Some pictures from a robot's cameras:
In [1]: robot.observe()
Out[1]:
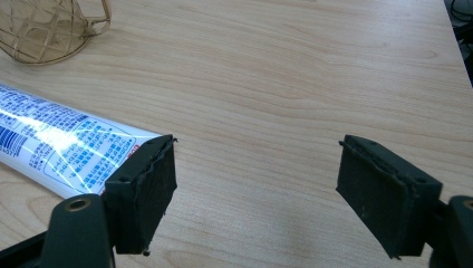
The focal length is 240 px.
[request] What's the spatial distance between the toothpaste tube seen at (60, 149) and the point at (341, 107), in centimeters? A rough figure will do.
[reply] Somewhere around 18 cm.
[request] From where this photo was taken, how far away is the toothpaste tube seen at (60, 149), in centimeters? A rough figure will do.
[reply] Approximately 13 cm.
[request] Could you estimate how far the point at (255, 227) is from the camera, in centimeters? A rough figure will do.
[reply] Somewhere near 13 cm.
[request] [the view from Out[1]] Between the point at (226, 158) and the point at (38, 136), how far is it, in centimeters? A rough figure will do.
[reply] 11 cm or so.
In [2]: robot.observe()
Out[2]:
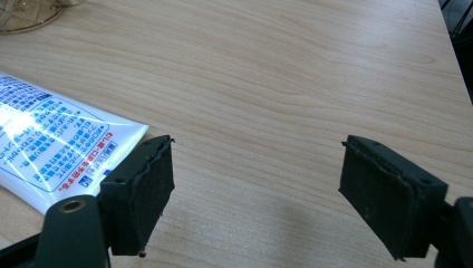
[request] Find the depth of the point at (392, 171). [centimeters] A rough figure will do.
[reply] The camera is 7 cm from the point at (392, 171).
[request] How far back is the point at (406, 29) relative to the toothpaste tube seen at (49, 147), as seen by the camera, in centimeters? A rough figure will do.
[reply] Approximately 12 cm.
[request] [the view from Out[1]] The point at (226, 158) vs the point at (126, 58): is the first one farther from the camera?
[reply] No
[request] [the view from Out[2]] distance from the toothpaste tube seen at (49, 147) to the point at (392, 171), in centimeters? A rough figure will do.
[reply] 14 cm or so.
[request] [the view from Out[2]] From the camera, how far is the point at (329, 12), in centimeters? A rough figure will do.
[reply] The camera is 24 cm from the point at (329, 12).
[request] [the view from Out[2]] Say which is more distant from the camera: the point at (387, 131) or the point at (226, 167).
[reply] That would be the point at (387, 131).
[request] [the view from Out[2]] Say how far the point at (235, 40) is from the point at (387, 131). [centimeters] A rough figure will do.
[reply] Approximately 13 cm.
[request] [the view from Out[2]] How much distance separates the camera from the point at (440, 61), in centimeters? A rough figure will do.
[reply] Roughly 21 cm.
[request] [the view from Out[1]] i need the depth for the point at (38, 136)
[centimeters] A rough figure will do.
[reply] That's 13 cm.
